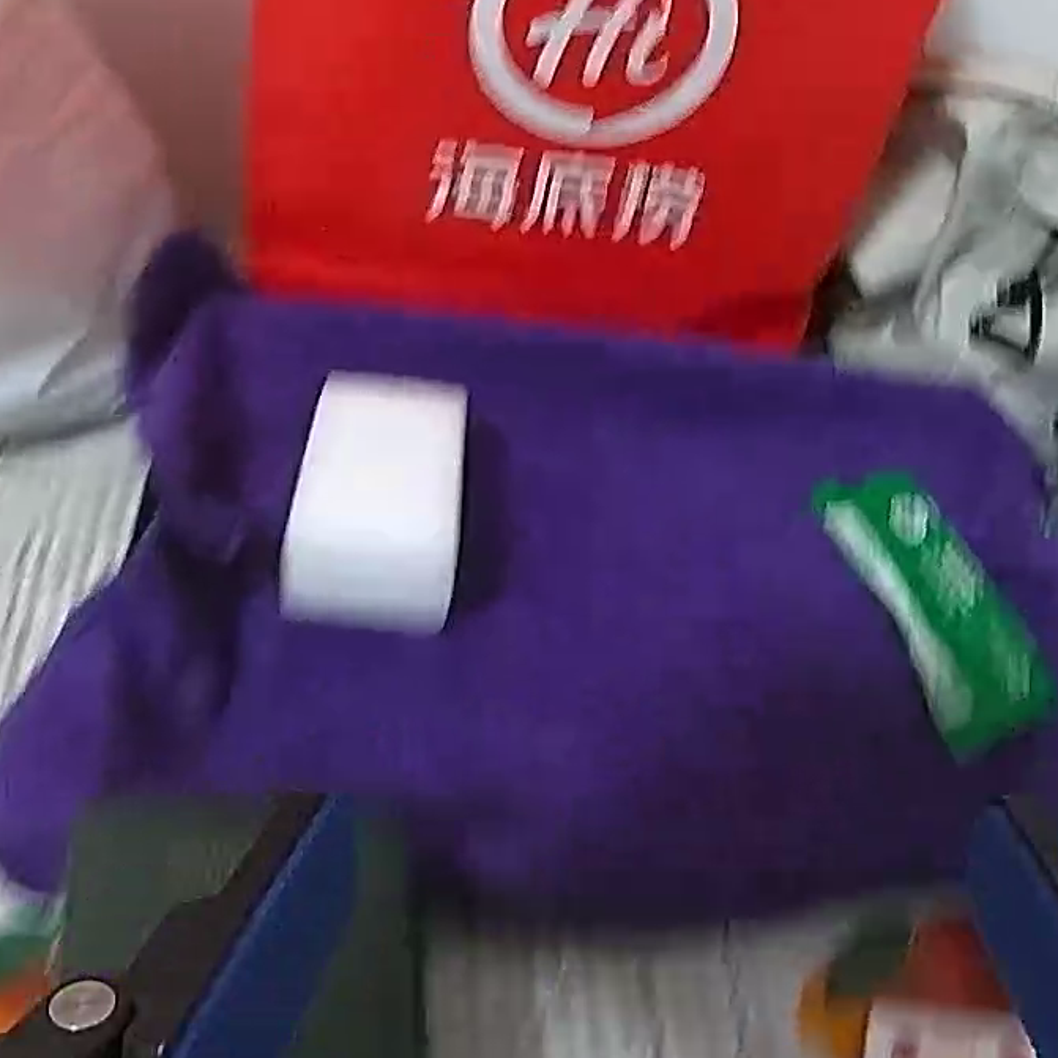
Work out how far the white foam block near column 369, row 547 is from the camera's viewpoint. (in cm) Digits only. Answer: 26.7
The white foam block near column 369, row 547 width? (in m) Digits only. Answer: 0.050
